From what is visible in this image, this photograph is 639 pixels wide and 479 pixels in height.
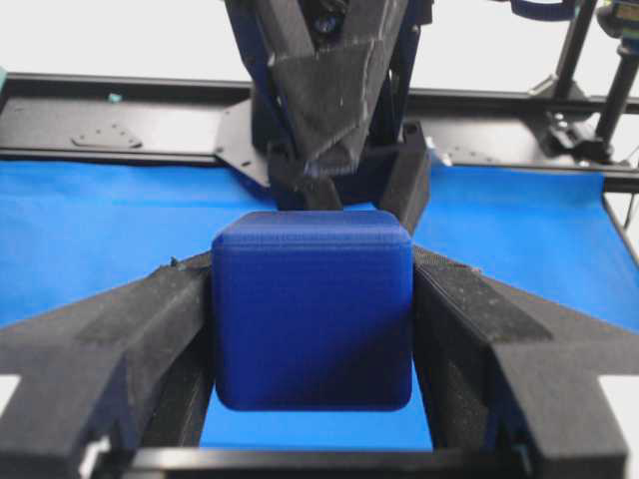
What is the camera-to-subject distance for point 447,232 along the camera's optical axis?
0.613 metres

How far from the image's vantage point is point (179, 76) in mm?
802

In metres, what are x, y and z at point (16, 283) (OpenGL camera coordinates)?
(-0.249, -0.042, -0.538)

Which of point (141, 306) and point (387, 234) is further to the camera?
point (387, 234)

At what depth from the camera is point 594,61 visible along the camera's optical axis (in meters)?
0.833

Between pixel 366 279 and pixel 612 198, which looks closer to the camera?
pixel 366 279

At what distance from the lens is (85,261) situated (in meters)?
0.562

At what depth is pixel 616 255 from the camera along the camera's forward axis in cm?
59.7

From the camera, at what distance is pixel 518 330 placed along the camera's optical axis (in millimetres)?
97

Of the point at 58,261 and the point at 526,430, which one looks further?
the point at 58,261

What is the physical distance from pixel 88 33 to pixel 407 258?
2.789 ft

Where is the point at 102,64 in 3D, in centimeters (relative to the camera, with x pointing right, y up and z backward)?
(-28.3, 23.4, -86.9)

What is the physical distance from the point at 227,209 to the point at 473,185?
9.96 inches

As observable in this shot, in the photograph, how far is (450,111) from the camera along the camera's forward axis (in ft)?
2.609

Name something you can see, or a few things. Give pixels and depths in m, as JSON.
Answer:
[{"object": "block", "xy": [312, 320], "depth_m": 0.147}]

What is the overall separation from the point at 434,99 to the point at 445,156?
0.494ft

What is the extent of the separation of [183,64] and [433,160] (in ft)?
1.316

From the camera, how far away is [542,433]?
7.5 centimetres
